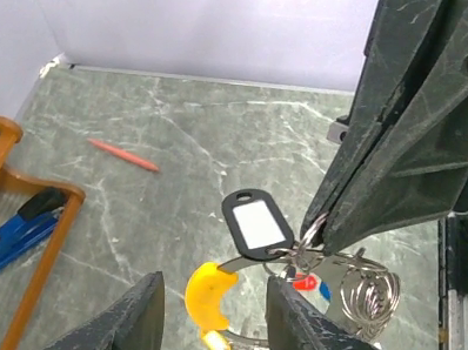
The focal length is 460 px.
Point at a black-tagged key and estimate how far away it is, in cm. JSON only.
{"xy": [260, 230], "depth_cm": 17.7}
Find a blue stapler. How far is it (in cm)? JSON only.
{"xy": [33, 224], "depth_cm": 65.9}
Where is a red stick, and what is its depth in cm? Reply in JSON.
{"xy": [98, 143], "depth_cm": 76.6}
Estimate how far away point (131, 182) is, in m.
0.726
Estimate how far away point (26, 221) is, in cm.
64.2
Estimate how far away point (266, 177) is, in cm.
71.0
